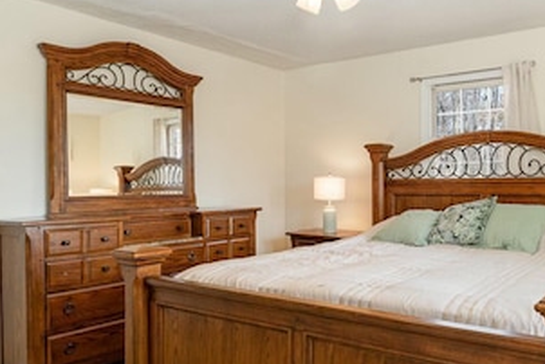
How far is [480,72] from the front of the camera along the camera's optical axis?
12.8 ft

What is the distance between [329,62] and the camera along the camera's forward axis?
4.98 m

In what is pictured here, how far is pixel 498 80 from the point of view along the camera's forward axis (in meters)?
3.82

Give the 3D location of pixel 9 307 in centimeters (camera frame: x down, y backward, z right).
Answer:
(77, -346, -154)

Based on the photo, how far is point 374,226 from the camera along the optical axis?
13.0 feet

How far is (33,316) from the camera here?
10.6 ft

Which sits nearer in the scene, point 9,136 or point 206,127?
point 9,136

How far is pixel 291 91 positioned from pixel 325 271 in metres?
3.27

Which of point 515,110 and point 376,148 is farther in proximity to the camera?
point 376,148

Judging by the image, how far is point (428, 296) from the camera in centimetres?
178

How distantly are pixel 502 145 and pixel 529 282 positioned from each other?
6.49ft

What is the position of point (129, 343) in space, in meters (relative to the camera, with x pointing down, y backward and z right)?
(0.79, -2.62, -0.66)

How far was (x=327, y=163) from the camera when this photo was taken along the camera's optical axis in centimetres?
503

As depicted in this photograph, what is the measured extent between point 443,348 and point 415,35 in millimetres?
3048

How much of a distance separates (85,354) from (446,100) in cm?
333

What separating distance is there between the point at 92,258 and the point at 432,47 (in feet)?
10.3

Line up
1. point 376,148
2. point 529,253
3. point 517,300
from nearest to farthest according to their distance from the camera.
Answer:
point 517,300
point 529,253
point 376,148

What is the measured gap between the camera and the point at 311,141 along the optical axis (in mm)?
5171

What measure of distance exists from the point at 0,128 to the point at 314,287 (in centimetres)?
252

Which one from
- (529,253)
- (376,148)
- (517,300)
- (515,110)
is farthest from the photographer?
(376,148)

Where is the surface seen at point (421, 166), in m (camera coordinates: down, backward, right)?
(-0.14, -4.12, 1.31)

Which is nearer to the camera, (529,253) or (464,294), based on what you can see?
(464,294)

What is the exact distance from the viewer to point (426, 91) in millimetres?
4268
